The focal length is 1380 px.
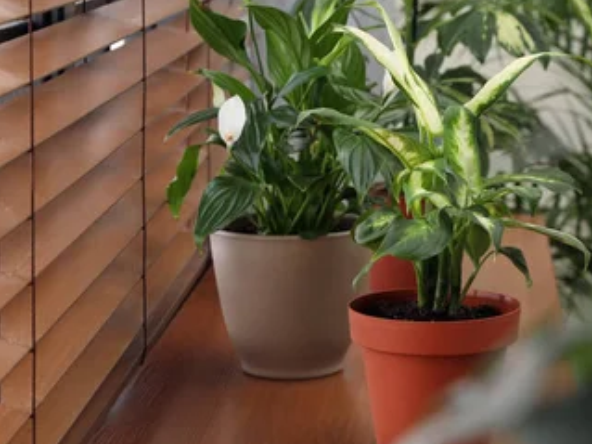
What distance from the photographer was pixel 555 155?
2.88 metres

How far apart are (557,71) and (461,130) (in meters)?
2.09

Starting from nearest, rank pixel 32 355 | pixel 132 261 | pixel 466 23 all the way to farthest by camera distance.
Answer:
pixel 32 355 → pixel 132 261 → pixel 466 23

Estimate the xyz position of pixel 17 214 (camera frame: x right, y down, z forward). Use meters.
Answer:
(-0.21, -0.01, 1.05)

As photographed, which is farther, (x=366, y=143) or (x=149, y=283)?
(x=149, y=283)

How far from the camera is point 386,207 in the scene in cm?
131

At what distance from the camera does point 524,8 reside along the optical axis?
219cm

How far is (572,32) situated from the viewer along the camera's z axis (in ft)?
9.77

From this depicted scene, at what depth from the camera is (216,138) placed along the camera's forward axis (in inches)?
57.7

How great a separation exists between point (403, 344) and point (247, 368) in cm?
33

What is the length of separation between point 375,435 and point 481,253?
0.68 feet

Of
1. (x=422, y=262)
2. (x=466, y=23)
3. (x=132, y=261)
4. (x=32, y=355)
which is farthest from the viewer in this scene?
(x=466, y=23)

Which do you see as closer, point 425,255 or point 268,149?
point 425,255

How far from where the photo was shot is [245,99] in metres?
1.40

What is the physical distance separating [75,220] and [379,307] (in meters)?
0.31

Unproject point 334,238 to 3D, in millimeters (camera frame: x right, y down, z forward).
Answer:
(42, 18, 1485)

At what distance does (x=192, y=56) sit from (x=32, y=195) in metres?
1.03

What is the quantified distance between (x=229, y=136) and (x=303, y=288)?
22 centimetres

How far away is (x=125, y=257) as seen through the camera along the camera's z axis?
1543 millimetres

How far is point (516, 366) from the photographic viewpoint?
28 cm

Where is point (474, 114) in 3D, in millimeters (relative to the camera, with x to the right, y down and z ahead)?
(158, -95, 1226)

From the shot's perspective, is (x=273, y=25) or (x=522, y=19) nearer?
(x=273, y=25)

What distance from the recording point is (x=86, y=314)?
4.44ft
